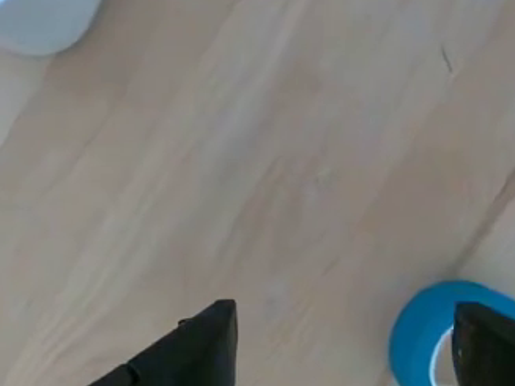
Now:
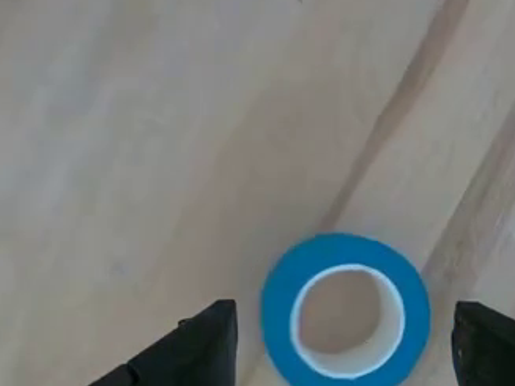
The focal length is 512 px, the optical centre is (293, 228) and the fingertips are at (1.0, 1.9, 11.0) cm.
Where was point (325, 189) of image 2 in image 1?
[453, 242]
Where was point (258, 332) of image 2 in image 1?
[384, 361]
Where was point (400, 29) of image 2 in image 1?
out of view
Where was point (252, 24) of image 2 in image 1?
[406, 91]
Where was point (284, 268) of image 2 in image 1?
[413, 308]
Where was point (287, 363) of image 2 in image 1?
out of view
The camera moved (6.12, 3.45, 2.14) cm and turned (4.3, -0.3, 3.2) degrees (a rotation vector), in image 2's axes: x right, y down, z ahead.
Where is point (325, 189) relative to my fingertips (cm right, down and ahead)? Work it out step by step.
In image 1: (453, 242)
Lens distortion: small
Without the rotation = (453, 242) rotated by (-4.3, 0.3, -3.2) degrees = (458, 272)
Disparity in x = 458 - 325 = 133 px
Pixels from centre = 458 - 293 = 165 px
Depth = (focal length × move right - pixels from centre × move ahead) / disparity = (512 × 6.12 - 165 × 2.14) / 133 = (3133.44 - 353.1) / 133 = 2780.34 / 133 = 20.9 cm
Right of the camera = (x - centre x) × depth / focal length = (325 - 293) × 20.9 / 512 = 1.3 cm
Down from the camera = (y - centre y) × depth / focal length = (189 - 228) × 20.9 / 512 = -1.6 cm
From the fingertips = (right, down, depth) - fingertips = (1.3, -1.6, 20.9) - (1.0, 1.9, 11.0) = (0.3, -3.5, 9.9) cm
Would closing now pinch that exact spot? no
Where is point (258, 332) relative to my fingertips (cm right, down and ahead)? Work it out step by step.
In image 1: (384, 361)
Lens distortion: small
Without the rotation = (384, 361) rotated by (-4.3, 0.3, -3.2) degrees = (397, 397)
Disparity in x = 397 - 258 = 139 px
Pixels from centre = 397 - 293 = 104 px
Depth = (focal length × move right - pixels from centre × move ahead) / disparity = (512 × 6.12 - 104 × 2.14) / 139 = (3133.44 - 222.56) / 139 = 2910.88 / 139 = 20.9 cm
Right of the camera = (x - centre x) × depth / focal length = (258 - 293) × 20.9 / 512 = -1.4 cm
Down from the camera = (y - centre y) × depth / focal length = (332 - 228) × 20.9 / 512 = 4.2 cm
From the fingertips = (right, down, depth) - fingertips = (-1.4, 4.2, 20.9) - (1.0, 1.9, 11.0) = (-2.4, 2.3, 9.9) cm
Would closing now pinch that exact spot? no
